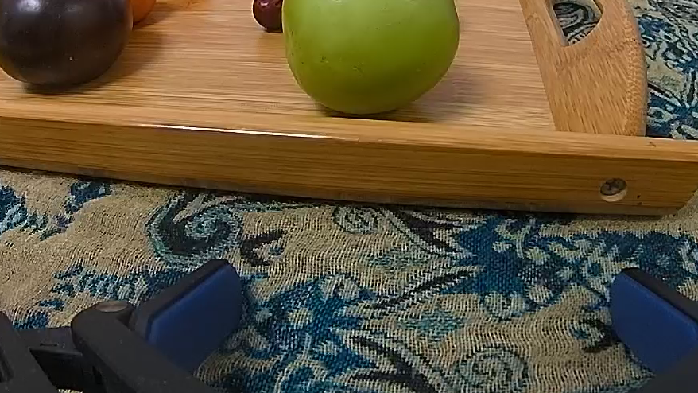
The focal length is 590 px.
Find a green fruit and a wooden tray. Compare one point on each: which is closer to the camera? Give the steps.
Green fruit: at (370, 12), depth ≈ 17.7 cm
Wooden tray: at (211, 69), depth ≈ 23.6 cm
Depths: 17.7 < 23.6
Closer to the camera: green fruit
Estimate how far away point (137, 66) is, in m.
0.238
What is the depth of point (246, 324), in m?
0.143
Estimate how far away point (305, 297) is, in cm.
15.2
